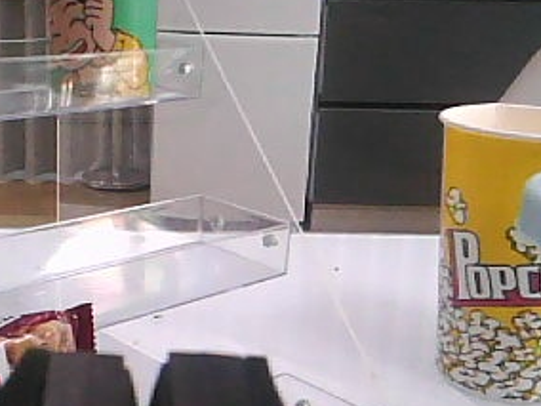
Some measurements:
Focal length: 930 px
(1) Distance of the surface at (404, 340) from camera < 200 centimeters? Yes or no?
Solution: Yes.
(2) Give me the range from the camera to the surface at (484, 328). I need it in cm. Digits only.
Solution: 62.3
(3) If I'm looking through this camera, how far away is the surface at (490, 340) (cm)? Digits only.
Solution: 62.3
(4) Is the surface at (273, 349) nearer to the point the photo was taken from than the surface at (258, 267)? Yes or no?
Solution: No.
(5) How much depth separates the surface at (4, 304) from the surface at (494, 290) (cm)? Digits only.
Solution: 21.0
(6) How long would a straight line from the surface at (484, 328) to the surface at (273, 349) be (cm)? Digits only.
Solution: 15.1
